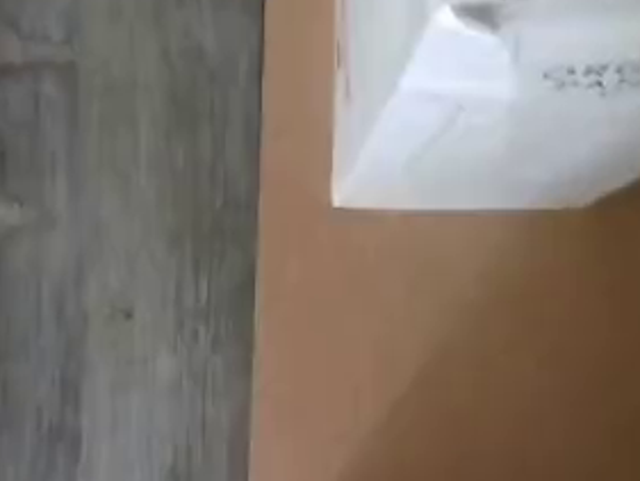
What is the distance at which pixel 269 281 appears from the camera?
13.85 inches

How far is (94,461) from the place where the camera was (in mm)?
411

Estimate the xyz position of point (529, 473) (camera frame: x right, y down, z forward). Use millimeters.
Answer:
(53, 59, 347)

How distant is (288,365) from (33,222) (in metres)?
0.112

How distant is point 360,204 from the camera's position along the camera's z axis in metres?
0.348

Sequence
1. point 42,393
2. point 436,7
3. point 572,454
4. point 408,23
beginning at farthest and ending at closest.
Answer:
point 42,393, point 572,454, point 408,23, point 436,7

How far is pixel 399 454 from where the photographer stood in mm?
347

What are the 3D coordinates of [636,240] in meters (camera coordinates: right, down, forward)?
(0.080, 0.000, 0.354)

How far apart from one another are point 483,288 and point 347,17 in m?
0.091

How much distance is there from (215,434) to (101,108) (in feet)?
0.348

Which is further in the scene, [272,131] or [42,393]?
[42,393]

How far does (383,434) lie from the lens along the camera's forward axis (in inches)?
13.66

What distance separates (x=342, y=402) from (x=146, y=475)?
92mm

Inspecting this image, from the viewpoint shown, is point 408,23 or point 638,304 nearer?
point 408,23

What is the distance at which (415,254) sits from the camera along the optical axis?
0.353m

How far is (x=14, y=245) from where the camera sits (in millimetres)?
417

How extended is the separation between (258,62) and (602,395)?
0.153 meters

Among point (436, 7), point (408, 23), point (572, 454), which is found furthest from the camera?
point (572, 454)

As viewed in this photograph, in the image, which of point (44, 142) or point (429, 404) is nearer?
point (429, 404)

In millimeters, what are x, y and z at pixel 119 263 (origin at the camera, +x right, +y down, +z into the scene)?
(-62, 7, 419)

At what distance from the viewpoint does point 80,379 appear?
0.414m

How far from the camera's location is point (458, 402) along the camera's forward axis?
349 millimetres

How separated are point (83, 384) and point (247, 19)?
12.4 centimetres
